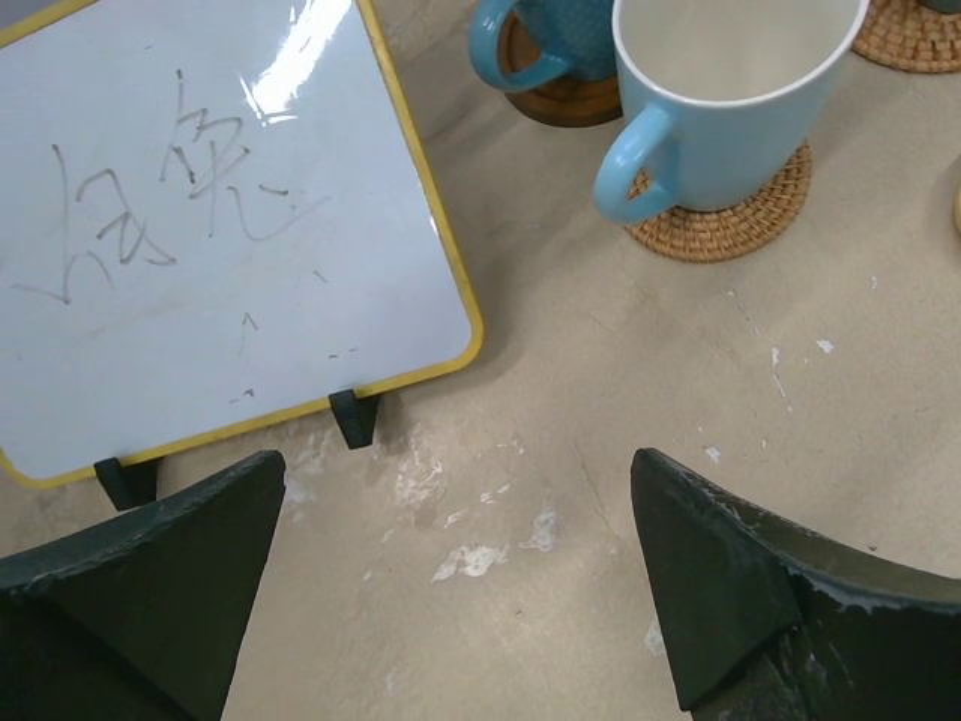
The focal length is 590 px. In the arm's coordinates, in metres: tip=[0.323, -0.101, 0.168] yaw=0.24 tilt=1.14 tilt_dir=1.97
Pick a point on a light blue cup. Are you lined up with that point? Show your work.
Light blue cup: pixel (721, 90)
Going straight down, the gripper lands at: (564, 499)
Error right in the image ≈ 0.091 m
Error up in the image ≈ 0.190 m
Image right, in the arm's axes = (cos(yaw), sin(yaw)) = (cos(0.24), sin(0.24)) = (0.971, 0.238)
Image up, in the arm's axes = (-sin(yaw), cos(yaw)) = (-0.238, 0.971)
Move = error right × image right + error up × image up = 0.091 × (0.971, 0.238) + 0.190 × (-0.238, 0.971) = (0.043, 0.206) m
New position = tip + move = (0.323, -0.101) + (0.043, 0.206) = (0.366, 0.105) m
Distance to move = √(0.043² + 0.206²) = 0.210 m
Lined up (within 0.02 m)? 0.210 ≥ 0.02, so no
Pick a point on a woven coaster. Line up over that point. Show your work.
Woven coaster: pixel (736, 226)
Going straight down, the gripper lands at: (564, 499)
Error right in the image ≈ 0.092 m
Error up in the image ≈ 0.130 m
Image right, in the arm's axes = (cos(yaw), sin(yaw)) = (cos(0.24), sin(0.24)) = (0.971, 0.238)
Image up, in the arm's axes = (-sin(yaw), cos(yaw)) = (-0.238, 0.971)
Move = error right × image right + error up × image up = 0.092 × (0.971, 0.238) + 0.130 × (-0.238, 0.971) = (0.058, 0.148) m
New position = tip + move = (0.323, -0.101) + (0.058, 0.148) = (0.381, 0.047) m
Distance to move = √(0.058² + 0.148²) = 0.159 m
Lined up to begin with (within 0.02 m)? 0.159 ≥ 0.02, so no
